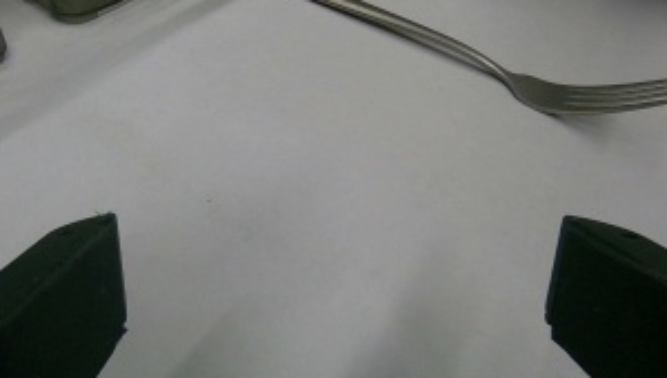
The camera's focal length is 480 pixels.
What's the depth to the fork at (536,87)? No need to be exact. approximately 22 cm
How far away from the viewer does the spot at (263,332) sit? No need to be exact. approximately 13 cm
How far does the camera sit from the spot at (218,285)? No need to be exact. approximately 13 cm
